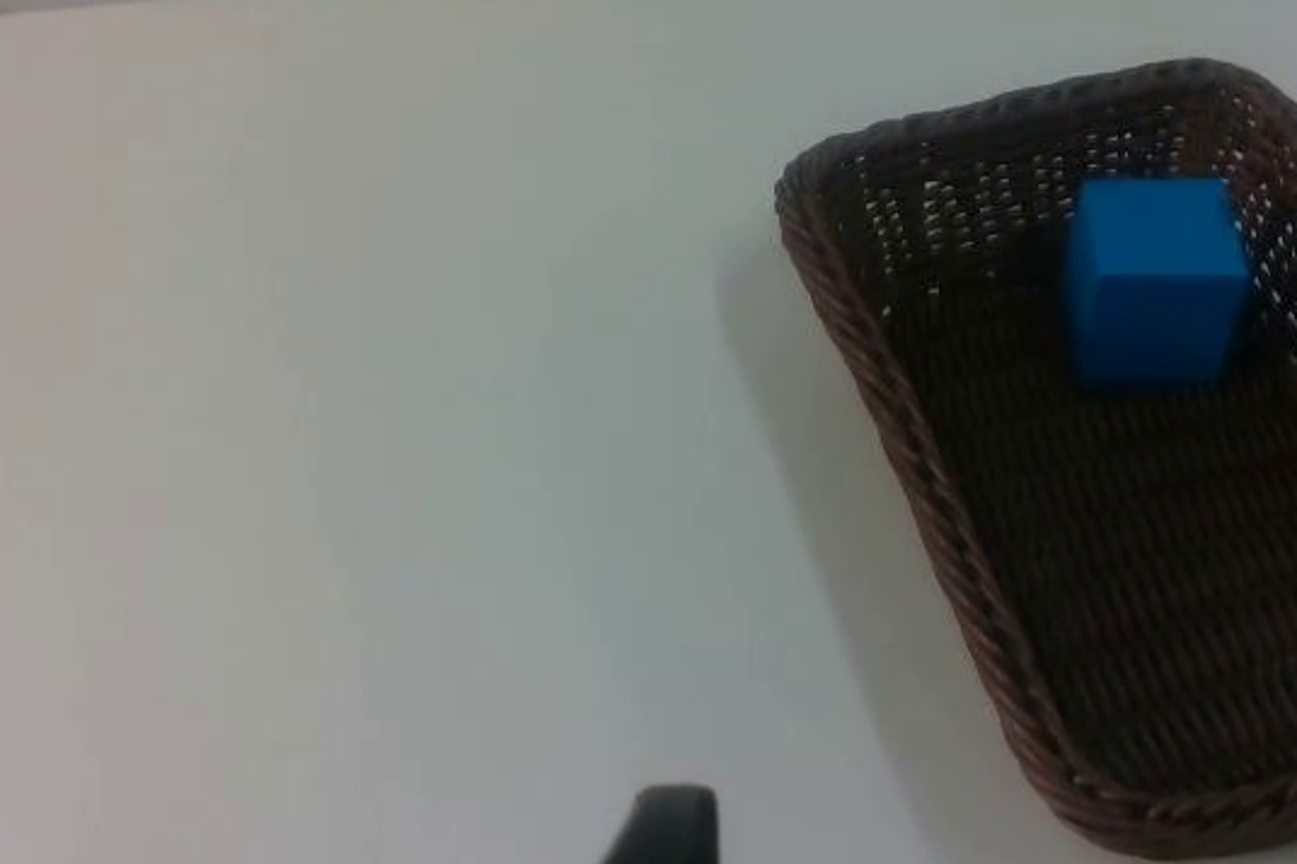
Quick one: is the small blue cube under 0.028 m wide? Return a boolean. False
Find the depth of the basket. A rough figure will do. The distance between the lens and the basket is 0.47 m.
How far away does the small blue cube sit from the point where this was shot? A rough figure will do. The small blue cube has a depth from the camera of 0.49 m.
